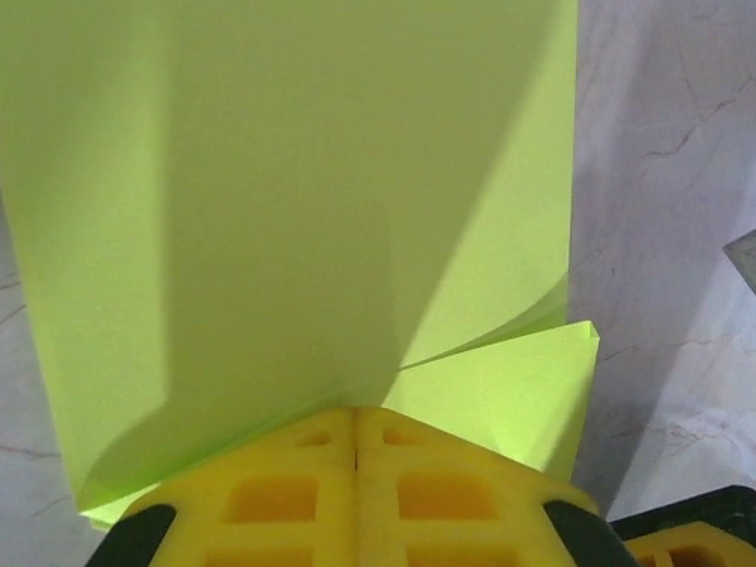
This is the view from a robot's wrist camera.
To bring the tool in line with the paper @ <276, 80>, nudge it left.
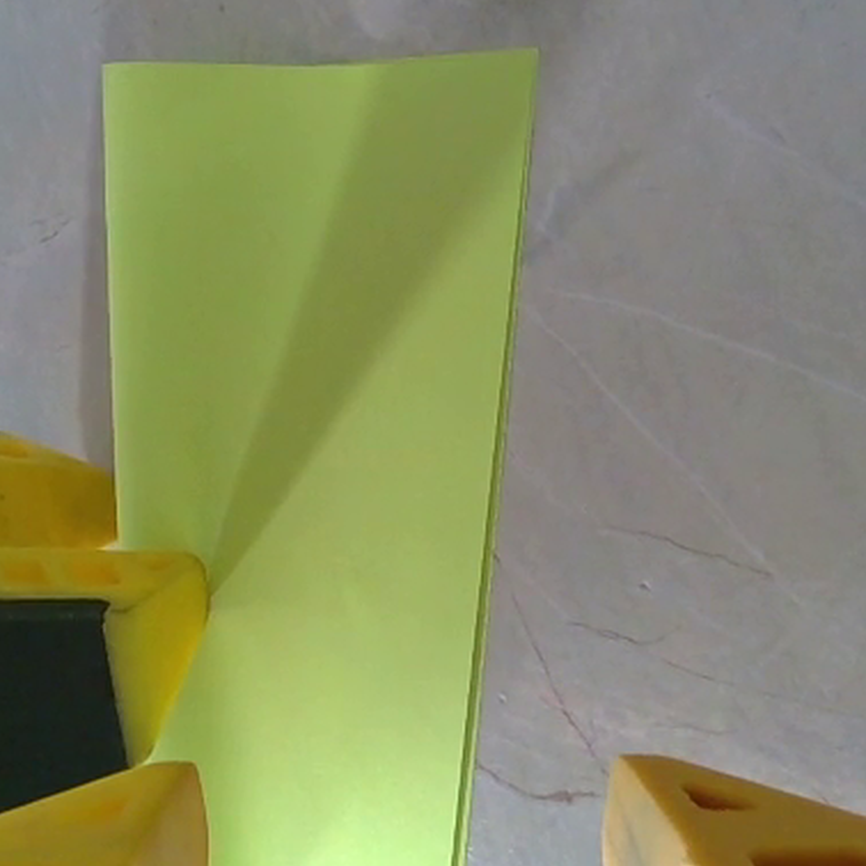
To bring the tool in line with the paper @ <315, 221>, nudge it left.
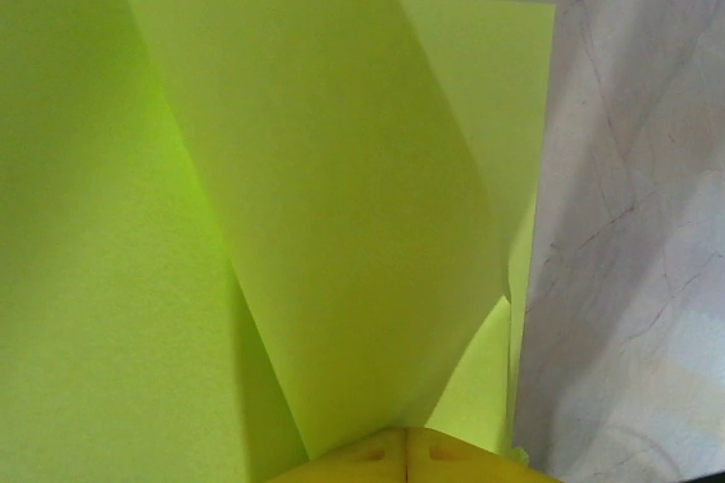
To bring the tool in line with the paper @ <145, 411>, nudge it left.
